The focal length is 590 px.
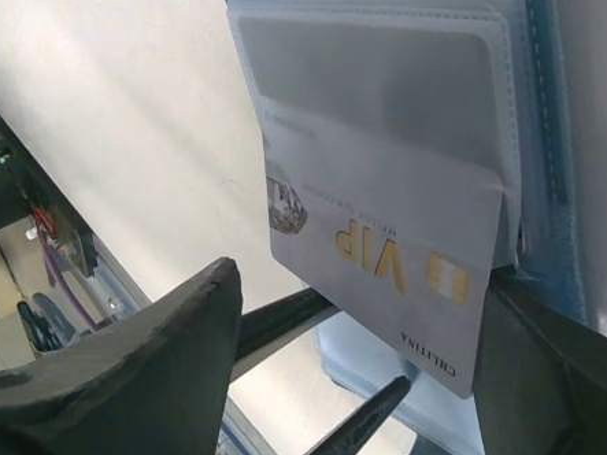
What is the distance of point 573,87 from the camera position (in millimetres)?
105

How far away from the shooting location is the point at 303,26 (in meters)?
0.139

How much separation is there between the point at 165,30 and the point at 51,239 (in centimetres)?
36.4

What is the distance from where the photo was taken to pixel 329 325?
202mm

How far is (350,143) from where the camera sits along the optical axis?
14.3cm

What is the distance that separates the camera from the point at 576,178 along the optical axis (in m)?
0.114

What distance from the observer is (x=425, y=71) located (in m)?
0.115

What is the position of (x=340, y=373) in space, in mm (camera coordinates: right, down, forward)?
(14, 52, 212)

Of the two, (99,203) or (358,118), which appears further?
(99,203)

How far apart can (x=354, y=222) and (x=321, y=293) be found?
3.4cm

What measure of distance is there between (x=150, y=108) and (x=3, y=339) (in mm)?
2819

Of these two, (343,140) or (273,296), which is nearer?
(343,140)

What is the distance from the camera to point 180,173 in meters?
0.264

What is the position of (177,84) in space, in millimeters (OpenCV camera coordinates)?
(-47, -54, 224)

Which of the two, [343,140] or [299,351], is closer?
[343,140]

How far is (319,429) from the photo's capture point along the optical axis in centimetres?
28.7

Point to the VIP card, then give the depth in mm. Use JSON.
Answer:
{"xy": [388, 236], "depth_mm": 144}

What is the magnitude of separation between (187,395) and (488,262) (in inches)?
2.51
